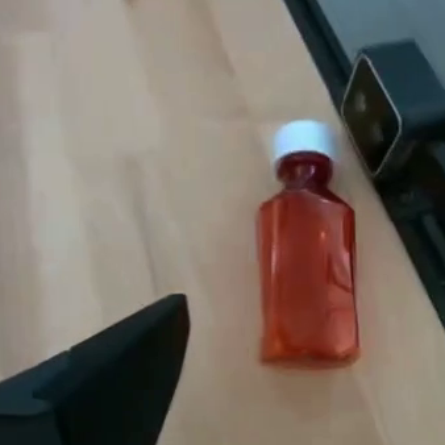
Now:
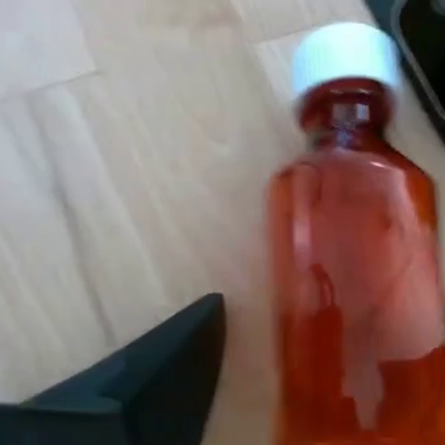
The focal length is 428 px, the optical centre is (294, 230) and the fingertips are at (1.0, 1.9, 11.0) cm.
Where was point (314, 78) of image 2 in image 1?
[284, 151]
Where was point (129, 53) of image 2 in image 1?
[186, 134]
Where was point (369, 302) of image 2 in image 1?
[311, 274]
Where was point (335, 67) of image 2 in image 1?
[296, 145]
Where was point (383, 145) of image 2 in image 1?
[325, 190]
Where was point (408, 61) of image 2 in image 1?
[351, 138]
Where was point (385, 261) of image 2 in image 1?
[321, 250]
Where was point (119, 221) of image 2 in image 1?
[172, 235]
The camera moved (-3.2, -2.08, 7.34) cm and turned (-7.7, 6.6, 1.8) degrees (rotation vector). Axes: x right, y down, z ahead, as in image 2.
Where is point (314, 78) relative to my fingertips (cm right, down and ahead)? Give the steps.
Same point in image 1: (284, 151)
Lens distortion: small
Without the rotation = (284, 151) rotated by (7.7, -6.6, -1.8) degrees = (229, 90)
Parallax in x = 229 − 314 = -85 px
Pixels from centre = 229 − 294 = -65 px
Depth = (focal length × move right − pixels from centre × move ahead) / parallax = (428 × (-3.2) − (-65) × 7.34) / (-85) = (-1369.6 − (-477.1)) / (-85) = -892.5 / (-85) = 10.5 cm
Right of the camera = (x − centre x) × depth / focal length = (314 − 294) × 10.5 / 428 = 0.5 cm
Down from the camera = (y − centre y) × depth / focal length = (78 − 230) × 10.5 / 428 = -3.7 cm
From the fingertips = (right, down, depth) − fingertips = (0.5, -3.7, 10.5) − (1.0, 1.9, 11.0) = (-0.5, -5.6, -0.5) cm
Between the fingers? no
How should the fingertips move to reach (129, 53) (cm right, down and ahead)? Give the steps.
Same point in image 1: (186, 134)
Lens distortion: small, but there's too little parallax to triangulate reliably
Depth by eye ≈ 12.8 cm
Right of the camera = (x − centre x) × depth / focal length = (129 − 294) × 12.8 / 428 = -4.9 cm
Down from the camera = (y − centre y) × depth / focal length = (53 − 230) × 12.8 / 428 = -5.3 cm
From the fingertips = (right, down, depth) − fingertips = (-4.9, -5.3, 12.8) − (1.0, 1.9, 11.0) = (-5.9, -7.2, 1.8) cm
Between the fingers? no
